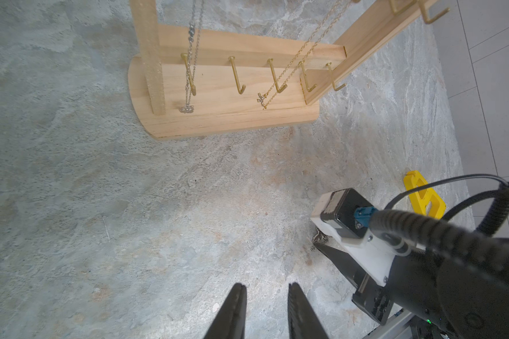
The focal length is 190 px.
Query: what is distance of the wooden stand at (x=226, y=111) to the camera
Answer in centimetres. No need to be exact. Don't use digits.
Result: twenty-four centimetres
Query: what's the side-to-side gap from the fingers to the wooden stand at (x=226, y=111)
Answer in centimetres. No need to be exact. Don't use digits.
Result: five centimetres left
